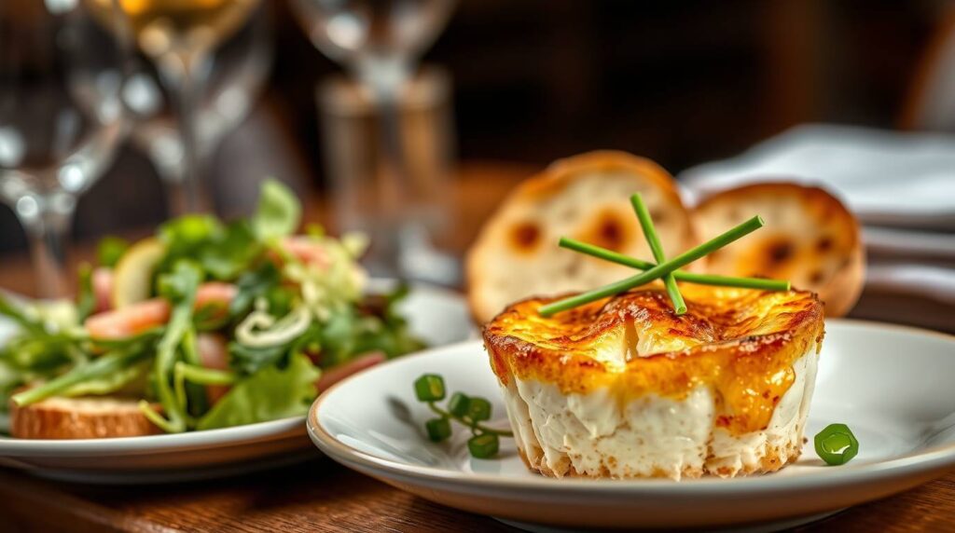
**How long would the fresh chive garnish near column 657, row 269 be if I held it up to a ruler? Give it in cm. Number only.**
5.9

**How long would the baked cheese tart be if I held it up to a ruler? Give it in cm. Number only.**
7.0

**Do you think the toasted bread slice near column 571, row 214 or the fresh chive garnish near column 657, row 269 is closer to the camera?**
fresh chive garnish

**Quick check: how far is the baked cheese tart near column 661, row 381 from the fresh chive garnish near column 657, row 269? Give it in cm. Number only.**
5.3

